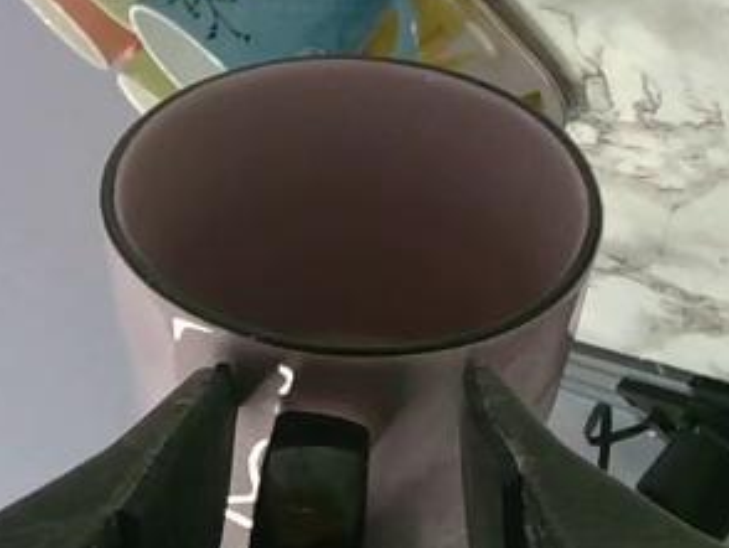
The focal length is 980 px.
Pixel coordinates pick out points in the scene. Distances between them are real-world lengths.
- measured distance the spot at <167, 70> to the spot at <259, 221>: 25 cm
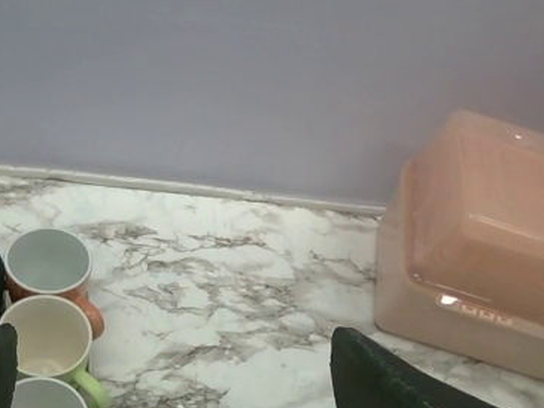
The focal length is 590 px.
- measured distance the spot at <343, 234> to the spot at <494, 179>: 24 cm
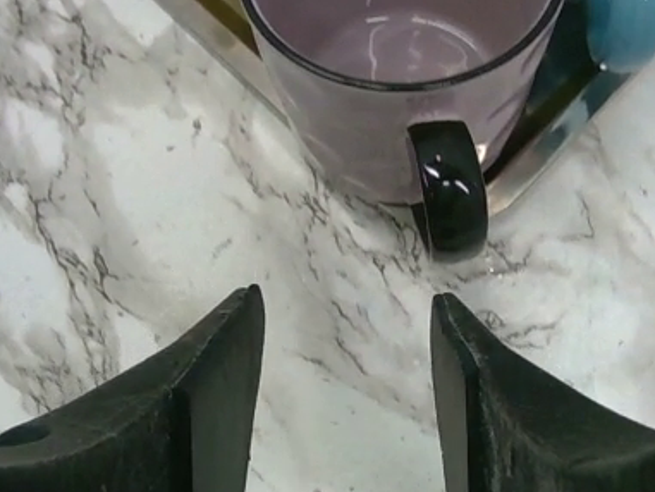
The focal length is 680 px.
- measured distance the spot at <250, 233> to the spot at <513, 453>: 21 cm
